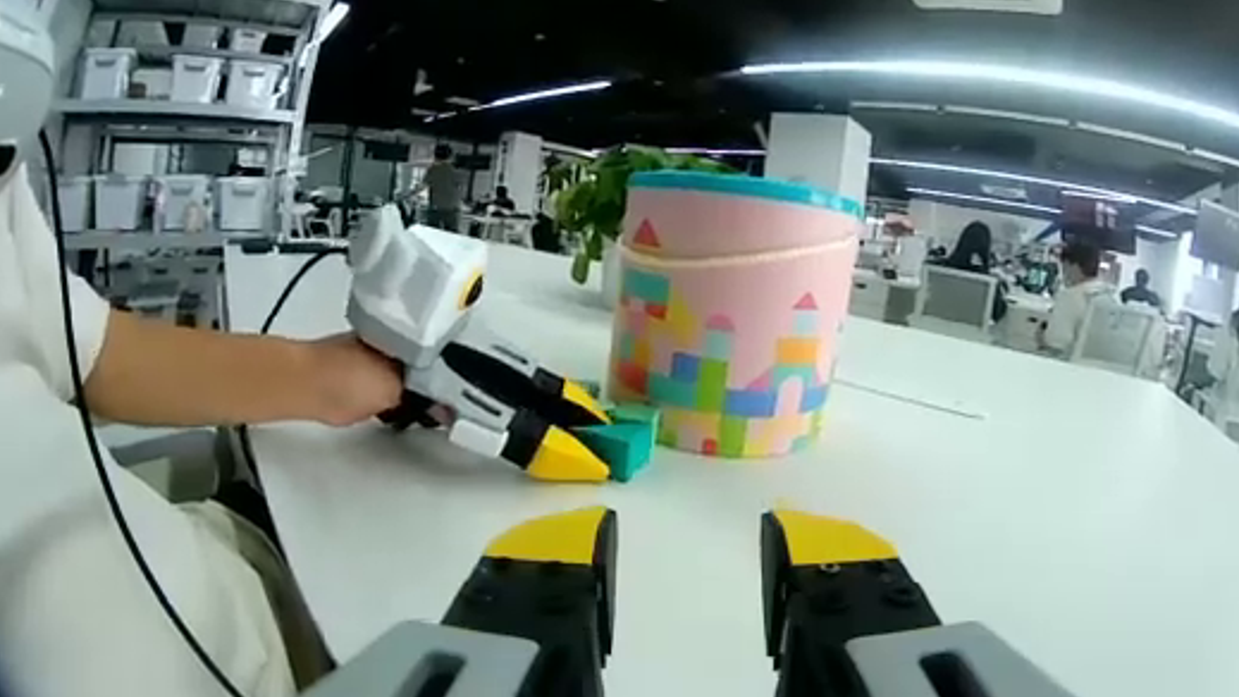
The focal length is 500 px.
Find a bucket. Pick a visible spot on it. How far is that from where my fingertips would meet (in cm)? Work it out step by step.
Where the fingertips would meet: at (709, 489), depth ≈ 12.8 cm
Bucket: at (734, 263), depth ≈ 33.8 cm
Ahead = object depth - fingertip depth = 33.8 - 12.8 = 21.0 cm
Right of the fingertips ≈ 3.4 cm
Down from the fingertips ≈ -7.0 cm
Distance = √(ahead² + right² + down²) = √(21.0² + 3.4² + (-7.0)²) = 22.4 cm
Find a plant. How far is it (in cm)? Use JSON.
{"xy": [590, 192], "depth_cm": 82.5}
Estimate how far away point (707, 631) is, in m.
0.176
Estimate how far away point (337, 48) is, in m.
4.128
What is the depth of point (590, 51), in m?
4.569
